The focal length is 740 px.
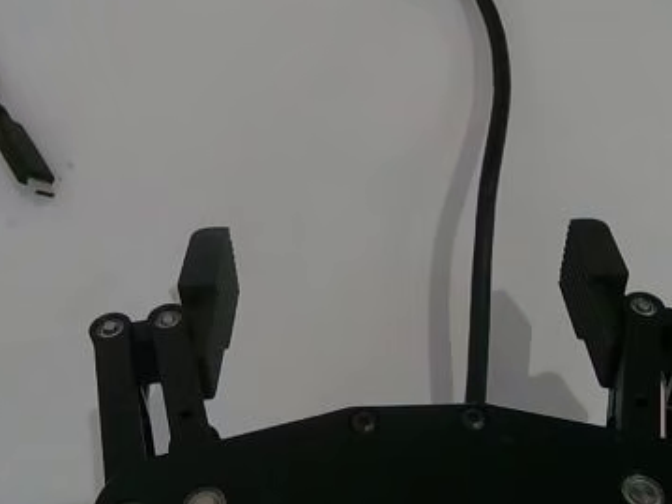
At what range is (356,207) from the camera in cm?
21.5

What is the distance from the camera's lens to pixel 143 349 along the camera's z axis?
5.85 inches

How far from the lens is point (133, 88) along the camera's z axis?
23.8 centimetres

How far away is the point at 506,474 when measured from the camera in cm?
10.5

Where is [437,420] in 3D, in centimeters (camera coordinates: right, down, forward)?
(1.6, 2.6, 11.4)

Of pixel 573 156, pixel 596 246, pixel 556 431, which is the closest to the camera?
pixel 556 431

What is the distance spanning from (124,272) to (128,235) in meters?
0.012

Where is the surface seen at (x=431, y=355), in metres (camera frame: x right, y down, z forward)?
(0.025, 0.027, 0.195)

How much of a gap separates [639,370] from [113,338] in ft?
0.331

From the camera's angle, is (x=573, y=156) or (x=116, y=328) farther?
(x=573, y=156)

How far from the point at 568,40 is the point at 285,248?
117 millimetres

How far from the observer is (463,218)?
21.1 centimetres

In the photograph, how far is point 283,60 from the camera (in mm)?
240

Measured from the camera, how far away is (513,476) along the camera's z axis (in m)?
0.105

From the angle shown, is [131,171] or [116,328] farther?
[131,171]

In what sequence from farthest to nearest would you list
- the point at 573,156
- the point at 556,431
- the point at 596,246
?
1. the point at 573,156
2. the point at 596,246
3. the point at 556,431

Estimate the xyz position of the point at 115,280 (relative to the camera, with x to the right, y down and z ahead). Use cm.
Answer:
(-6.1, 0.8, 20.9)

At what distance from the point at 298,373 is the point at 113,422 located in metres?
0.068

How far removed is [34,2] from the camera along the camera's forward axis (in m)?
0.258

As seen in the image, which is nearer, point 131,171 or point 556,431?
point 556,431

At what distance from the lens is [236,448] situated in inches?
4.45

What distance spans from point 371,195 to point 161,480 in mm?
123

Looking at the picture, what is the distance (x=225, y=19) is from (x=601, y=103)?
0.419 ft
